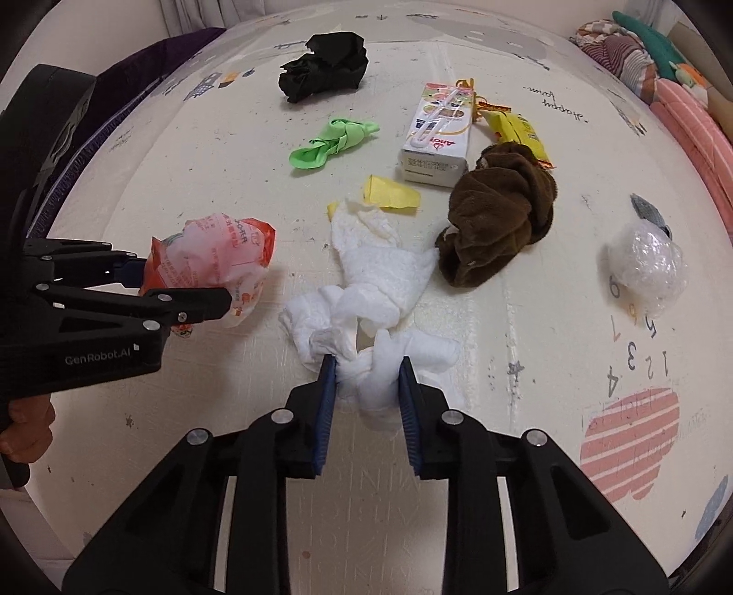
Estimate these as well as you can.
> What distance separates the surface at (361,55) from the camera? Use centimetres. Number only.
25.3
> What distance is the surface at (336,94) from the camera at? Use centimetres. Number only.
28.7
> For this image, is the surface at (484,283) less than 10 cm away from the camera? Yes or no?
No.
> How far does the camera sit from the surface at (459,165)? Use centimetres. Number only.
18.3
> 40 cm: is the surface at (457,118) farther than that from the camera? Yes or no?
No.
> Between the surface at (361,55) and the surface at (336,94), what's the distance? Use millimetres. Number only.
62
